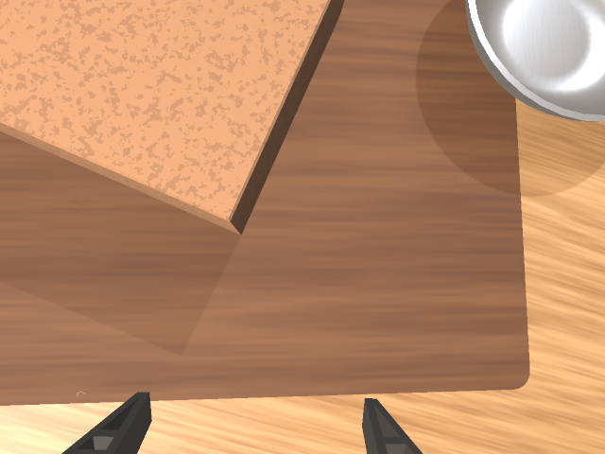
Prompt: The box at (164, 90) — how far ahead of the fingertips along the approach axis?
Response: Around 2.5 centimeters

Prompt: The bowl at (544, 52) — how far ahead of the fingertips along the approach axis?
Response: Around 10.8 centimeters

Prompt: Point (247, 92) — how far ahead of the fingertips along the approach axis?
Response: Around 2.7 centimeters

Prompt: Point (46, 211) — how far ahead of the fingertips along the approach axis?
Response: Around 6.2 centimeters

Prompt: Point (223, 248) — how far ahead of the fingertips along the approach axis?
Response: Around 6.3 centimeters

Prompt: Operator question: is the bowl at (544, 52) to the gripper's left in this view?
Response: No

